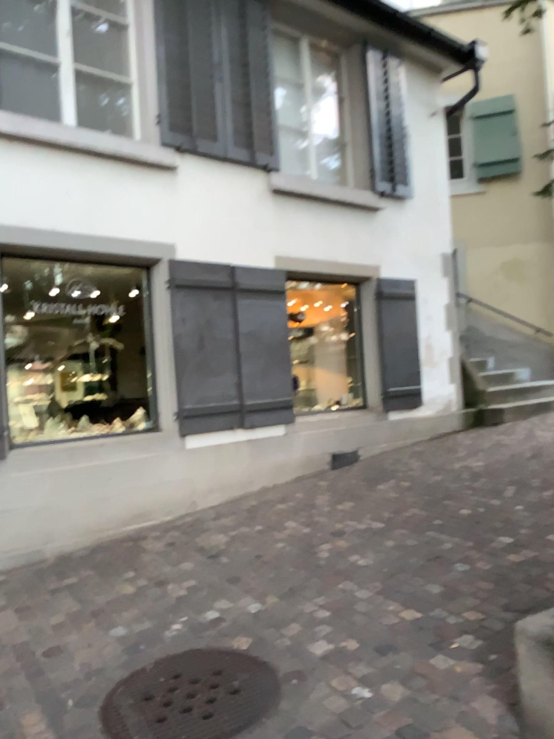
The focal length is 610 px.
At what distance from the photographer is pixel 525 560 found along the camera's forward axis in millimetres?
3410

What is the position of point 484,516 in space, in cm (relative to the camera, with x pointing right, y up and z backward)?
(140, -104, -411)

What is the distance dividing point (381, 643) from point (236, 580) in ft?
3.59

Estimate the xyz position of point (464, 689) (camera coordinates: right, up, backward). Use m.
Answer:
(0.71, -1.23, -2.30)

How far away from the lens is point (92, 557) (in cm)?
411

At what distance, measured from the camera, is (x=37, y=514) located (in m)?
4.19

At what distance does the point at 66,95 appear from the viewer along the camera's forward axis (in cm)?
434

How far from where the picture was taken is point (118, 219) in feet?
15.4

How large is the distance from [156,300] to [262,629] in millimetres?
2765

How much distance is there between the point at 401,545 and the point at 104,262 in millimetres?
3024

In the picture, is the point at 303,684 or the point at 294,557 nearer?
the point at 303,684

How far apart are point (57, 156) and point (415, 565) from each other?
3.66 metres

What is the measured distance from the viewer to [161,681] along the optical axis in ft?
8.31

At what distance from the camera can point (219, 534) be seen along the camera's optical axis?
171 inches

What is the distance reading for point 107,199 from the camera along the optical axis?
4.64 m

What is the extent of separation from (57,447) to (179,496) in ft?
3.47

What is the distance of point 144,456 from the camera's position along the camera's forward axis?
4.74m

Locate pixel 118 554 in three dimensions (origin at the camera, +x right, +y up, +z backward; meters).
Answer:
(-1.06, -1.30, -4.13)

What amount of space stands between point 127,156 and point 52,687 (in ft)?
11.7
